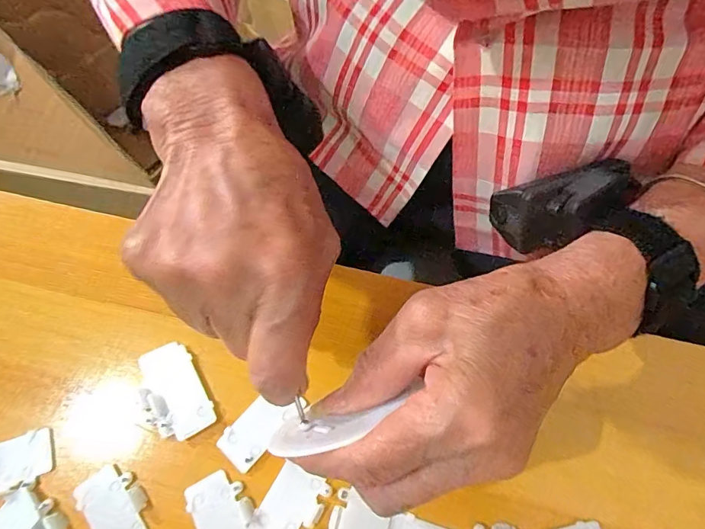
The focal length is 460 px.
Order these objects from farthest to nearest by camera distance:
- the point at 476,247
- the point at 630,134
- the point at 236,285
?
1. the point at 476,247
2. the point at 630,134
3. the point at 236,285

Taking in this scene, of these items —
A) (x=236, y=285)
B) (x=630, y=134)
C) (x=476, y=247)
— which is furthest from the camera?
(x=476, y=247)

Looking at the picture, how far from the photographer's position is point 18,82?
38.04 inches

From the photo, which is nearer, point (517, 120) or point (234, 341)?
point (234, 341)

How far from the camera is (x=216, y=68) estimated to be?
19.8 cm

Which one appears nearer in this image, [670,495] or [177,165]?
[177,165]

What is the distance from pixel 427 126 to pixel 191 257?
0.146 m

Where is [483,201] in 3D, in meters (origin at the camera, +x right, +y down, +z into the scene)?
(0.079, -0.038, 0.270)

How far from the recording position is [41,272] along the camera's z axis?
288mm

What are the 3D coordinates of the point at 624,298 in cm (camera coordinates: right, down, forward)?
(11.2, 1.4, 18.3)

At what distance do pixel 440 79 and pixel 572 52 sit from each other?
6.0cm

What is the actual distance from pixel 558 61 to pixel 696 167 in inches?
3.21

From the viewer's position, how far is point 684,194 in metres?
0.193

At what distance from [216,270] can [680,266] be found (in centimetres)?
18.6

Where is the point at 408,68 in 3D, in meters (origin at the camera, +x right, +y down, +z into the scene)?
(0.029, -0.098, 0.228)

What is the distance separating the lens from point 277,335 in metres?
0.166

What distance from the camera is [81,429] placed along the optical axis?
25.2 centimetres

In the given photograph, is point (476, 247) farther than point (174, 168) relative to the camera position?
Yes

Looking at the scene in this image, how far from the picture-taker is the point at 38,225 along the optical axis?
0.979 feet

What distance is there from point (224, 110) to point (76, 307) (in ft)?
0.543

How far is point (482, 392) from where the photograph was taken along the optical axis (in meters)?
0.146

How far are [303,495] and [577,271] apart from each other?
0.564 feet

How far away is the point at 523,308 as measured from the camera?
16.7 cm
